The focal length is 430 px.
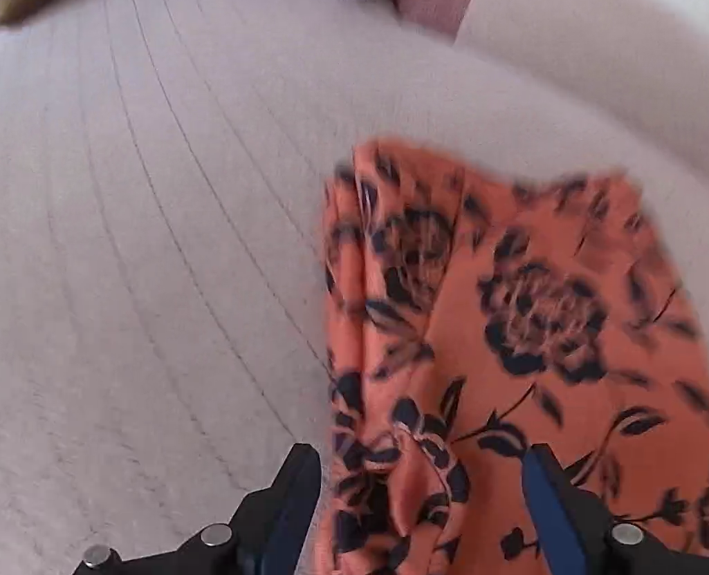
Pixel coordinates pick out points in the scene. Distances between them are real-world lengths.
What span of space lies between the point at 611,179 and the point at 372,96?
8.21 inches

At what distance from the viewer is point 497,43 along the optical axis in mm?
475

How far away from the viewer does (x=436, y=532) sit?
125 millimetres

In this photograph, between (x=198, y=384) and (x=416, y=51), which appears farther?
(x=416, y=51)

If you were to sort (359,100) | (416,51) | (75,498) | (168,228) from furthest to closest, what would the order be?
(416,51) → (359,100) → (168,228) → (75,498)

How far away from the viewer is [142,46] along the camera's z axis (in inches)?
12.51

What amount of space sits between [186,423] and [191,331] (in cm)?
4.5

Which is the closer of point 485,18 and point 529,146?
point 529,146

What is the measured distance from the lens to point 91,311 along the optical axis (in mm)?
183

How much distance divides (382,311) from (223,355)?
76 millimetres

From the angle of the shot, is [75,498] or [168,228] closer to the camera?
[75,498]

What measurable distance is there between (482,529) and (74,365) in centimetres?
19.3

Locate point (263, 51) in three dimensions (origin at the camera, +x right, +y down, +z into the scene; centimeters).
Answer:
(-9.1, -22.0, 34.1)

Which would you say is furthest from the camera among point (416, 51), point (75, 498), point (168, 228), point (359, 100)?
point (416, 51)

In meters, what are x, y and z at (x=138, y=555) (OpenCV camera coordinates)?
(-0.094, 0.103, 0.129)

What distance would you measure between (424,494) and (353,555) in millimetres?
34

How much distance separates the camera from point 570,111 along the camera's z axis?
1.479 feet

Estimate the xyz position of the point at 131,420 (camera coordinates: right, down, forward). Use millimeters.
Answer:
(-101, 54, 160)

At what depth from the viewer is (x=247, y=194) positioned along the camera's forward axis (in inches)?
9.61

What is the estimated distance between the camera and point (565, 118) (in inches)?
16.92

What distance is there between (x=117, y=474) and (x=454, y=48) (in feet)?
1.78

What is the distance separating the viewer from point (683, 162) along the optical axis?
502 millimetres

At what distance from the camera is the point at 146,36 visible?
1.074 feet
